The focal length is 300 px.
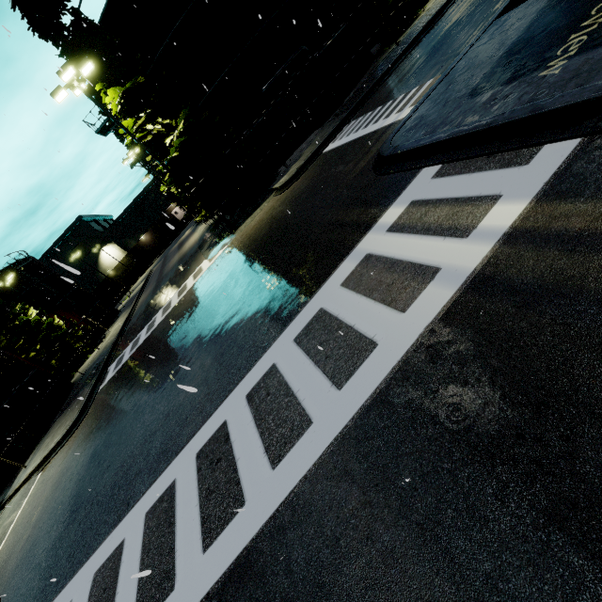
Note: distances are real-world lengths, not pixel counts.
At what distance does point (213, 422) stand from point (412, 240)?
5083mm

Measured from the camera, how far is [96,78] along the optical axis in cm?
1545

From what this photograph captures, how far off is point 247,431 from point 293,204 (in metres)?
9.65

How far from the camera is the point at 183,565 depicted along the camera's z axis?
4.11 m

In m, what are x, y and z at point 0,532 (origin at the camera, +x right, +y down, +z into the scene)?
(-11.79, 9.09, 11.80)

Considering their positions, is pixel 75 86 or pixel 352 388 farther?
pixel 75 86

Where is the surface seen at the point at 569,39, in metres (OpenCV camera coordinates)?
(4.61, -4.49, 5.16)

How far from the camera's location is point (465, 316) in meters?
3.50

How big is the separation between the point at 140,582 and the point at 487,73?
11.4 metres

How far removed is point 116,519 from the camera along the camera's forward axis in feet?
20.4

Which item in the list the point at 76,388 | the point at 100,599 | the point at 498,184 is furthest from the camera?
the point at 76,388

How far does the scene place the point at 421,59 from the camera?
12727 mm

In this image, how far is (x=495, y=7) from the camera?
33.2ft

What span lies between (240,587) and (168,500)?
2635 millimetres

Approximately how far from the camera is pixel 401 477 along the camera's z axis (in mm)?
2881

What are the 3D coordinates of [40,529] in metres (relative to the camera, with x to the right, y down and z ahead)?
(-7.84, 6.88, 9.08)

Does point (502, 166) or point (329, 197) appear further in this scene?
point (329, 197)

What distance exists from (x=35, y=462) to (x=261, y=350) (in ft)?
54.5

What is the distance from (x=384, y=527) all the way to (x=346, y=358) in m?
2.10

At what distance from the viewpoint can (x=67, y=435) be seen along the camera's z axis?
1443cm

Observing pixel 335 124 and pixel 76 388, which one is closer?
pixel 335 124

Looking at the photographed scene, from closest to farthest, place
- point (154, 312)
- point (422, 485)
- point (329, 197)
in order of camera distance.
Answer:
1. point (422, 485)
2. point (329, 197)
3. point (154, 312)

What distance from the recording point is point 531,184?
405 centimetres
